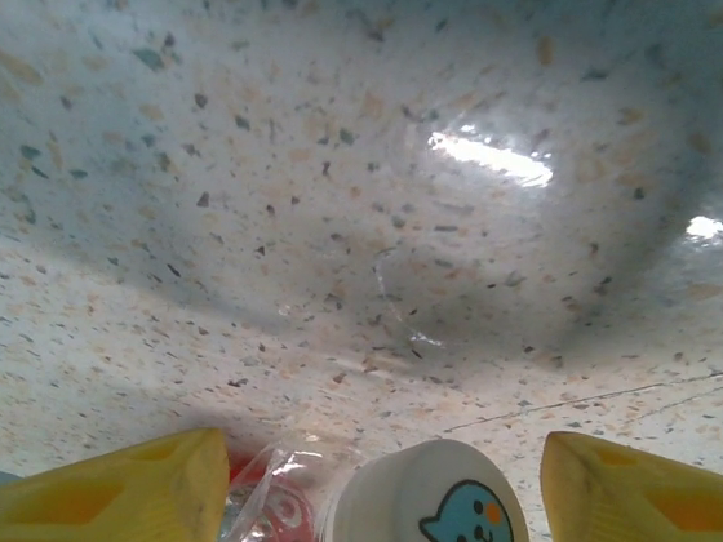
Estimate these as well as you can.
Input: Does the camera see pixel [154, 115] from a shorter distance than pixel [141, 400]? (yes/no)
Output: Yes
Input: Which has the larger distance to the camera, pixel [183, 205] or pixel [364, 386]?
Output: Pixel [364, 386]
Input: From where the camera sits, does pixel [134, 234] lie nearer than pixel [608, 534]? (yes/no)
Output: No
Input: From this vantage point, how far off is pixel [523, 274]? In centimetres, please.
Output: 7.7 cm
